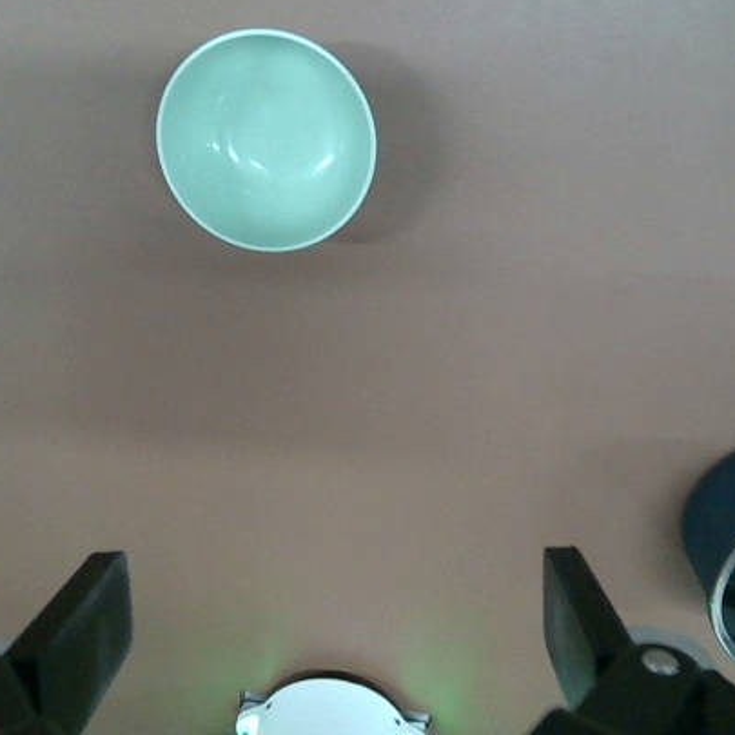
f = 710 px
camera view, up or down, to get the fingers pointed at the green bowl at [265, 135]
Answer: up
left or right for the green bowl
Answer: left
how far is the green bowl in front of gripper along the direction its pointing
Answer: 317 millimetres
